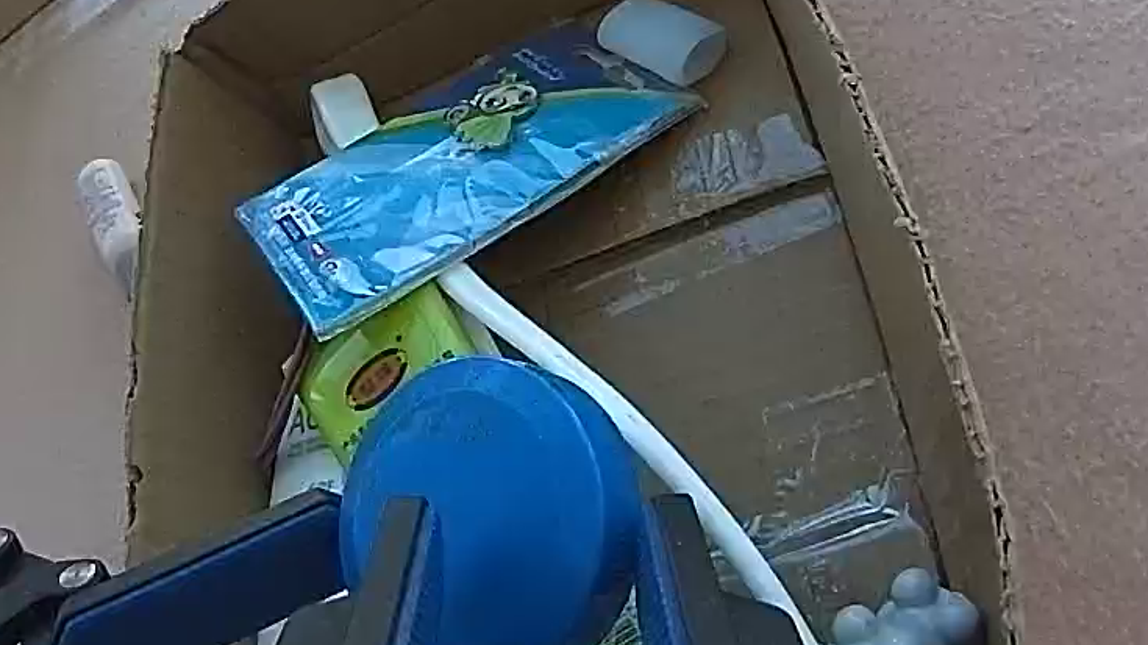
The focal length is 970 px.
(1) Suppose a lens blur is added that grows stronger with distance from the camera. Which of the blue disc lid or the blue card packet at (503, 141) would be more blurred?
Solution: The blue card packet.
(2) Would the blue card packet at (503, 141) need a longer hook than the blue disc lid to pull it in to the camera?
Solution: Yes.
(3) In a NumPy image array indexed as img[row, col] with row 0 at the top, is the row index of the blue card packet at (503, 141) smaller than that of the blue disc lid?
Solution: Yes.
